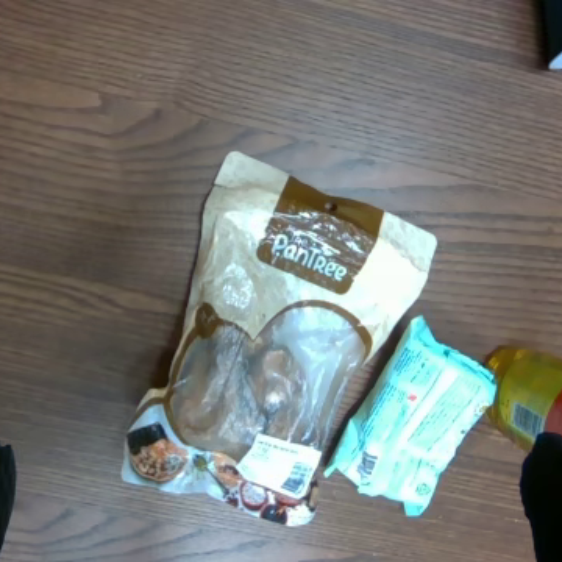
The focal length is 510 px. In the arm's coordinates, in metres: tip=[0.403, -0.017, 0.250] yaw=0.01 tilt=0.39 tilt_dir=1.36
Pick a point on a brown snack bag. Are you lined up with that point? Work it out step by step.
Brown snack bag: at (313, 263)
Spot straight below the gripper: (217, 307)
Offset right in the picture ≈ 0.063 m
Offset up in the picture ≈ 0.027 m
Picture right, in the arm's axes = (cos(yaw), sin(yaw)) = (cos(0.01), sin(0.01)) = (1.000, 0.010)
Picture up, in the arm's axes = (-sin(yaw), cos(yaw)) = (-0.010, 1.000)
Move = offset right × picture right + offset up × picture up = 0.063 × (1.000, 0.010) + 0.027 × (-0.010, 1.000) = (0.063, 0.028) m
Target = tip + move = (0.403, -0.017) + (0.063, 0.028) = (0.466, 0.011) m
Distance to move = √(0.063² + 0.028²) = 0.069 m
Lined up (within 0.02 m)? 0.069 ≥ 0.02, so no
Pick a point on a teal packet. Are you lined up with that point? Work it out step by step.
Teal packet: at (426, 403)
Spot straight below the gripper: (217, 307)
Offset right in the picture ≈ 0.139 m
Offset up in the picture ≈ -0.066 m
Picture right, in the arm's axes = (cos(yaw), sin(yaw)) = (cos(0.01), sin(0.01)) = (1.000, 0.010)
Picture up, in the arm's axes = (-sin(yaw), cos(yaw)) = (-0.010, 1.000)
Move = offset right × picture right + offset up × picture up = 0.139 × (1.000, 0.010) + (-0.066) × (-0.010, 1.000) = (0.140, -0.065) m
Target = tip + move = (0.403, -0.017) + (0.140, -0.065) = (0.543, -0.082) m
Distance to move = √(0.140² + (-0.065)²) = 0.154 m
Lined up (within 0.02 m)? 0.154 ≥ 0.02, so no
